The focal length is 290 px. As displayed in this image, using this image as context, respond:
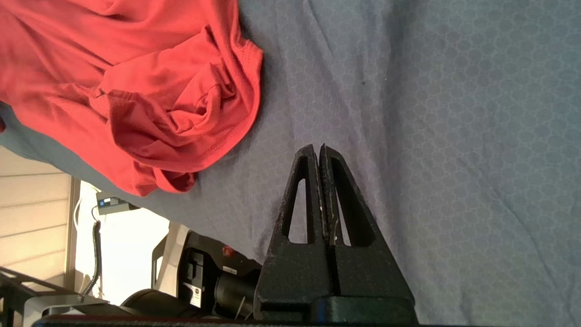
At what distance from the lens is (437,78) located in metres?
0.180

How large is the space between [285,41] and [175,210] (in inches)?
8.62

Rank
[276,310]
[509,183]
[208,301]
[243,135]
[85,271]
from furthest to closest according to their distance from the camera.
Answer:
[85,271], [208,301], [243,135], [509,183], [276,310]

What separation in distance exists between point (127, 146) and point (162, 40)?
0.343ft

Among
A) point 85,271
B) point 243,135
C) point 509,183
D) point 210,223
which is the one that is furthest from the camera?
point 85,271

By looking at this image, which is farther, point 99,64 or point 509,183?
point 99,64

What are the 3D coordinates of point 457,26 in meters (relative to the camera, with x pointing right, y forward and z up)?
(0.099, 0.174, 0.083)

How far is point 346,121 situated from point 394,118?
32mm

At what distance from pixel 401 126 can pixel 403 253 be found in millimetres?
87

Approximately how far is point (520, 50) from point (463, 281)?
5.59 inches

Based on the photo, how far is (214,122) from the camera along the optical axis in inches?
8.91

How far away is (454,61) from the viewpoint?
6.93 inches

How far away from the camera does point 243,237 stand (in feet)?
0.904

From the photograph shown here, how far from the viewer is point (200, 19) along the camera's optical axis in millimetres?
246

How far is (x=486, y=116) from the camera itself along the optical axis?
0.172 meters

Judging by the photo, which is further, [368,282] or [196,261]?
[196,261]

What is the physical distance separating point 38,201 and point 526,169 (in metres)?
1.564

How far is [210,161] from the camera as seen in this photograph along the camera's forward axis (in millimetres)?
242

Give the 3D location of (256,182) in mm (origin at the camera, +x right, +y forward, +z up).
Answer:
(-31, 247, -15)

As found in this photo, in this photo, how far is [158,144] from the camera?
0.236 m

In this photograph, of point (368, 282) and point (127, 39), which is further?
point (127, 39)

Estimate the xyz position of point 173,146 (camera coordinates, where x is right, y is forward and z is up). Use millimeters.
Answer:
(-101, 244, 15)

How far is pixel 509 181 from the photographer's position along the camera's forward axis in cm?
16.9
